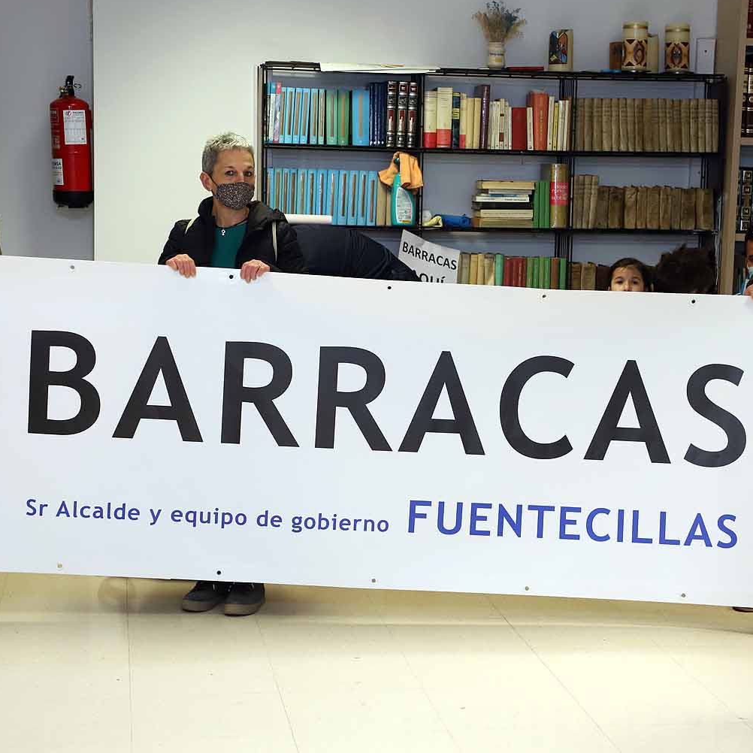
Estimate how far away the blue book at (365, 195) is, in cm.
632.8
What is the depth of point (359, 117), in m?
6.297
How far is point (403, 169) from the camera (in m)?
6.305
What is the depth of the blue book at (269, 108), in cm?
619.9
